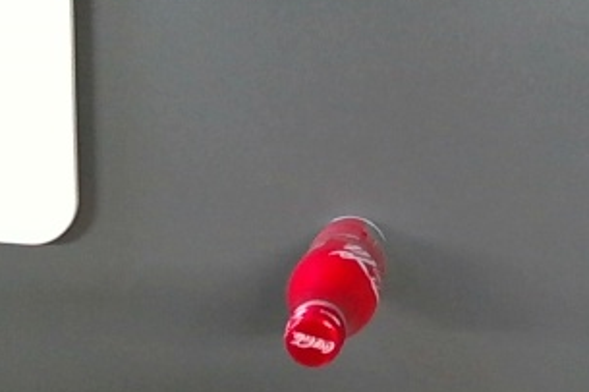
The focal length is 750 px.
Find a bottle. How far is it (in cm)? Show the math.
Location: (336, 279)
Opposite edges: (288, 283), (377, 300)
Span in pixels = sqrt((377 - 288)^2 + (300 - 283)^2) = 91 px
Physical span ≈ 5.0 cm
Distance from the camera = focal length * physical span / span in pixels = 750 * 5.0 / 91 = 41.2 cm
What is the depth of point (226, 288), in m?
0.525
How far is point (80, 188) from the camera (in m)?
0.514
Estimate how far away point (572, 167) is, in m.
0.503
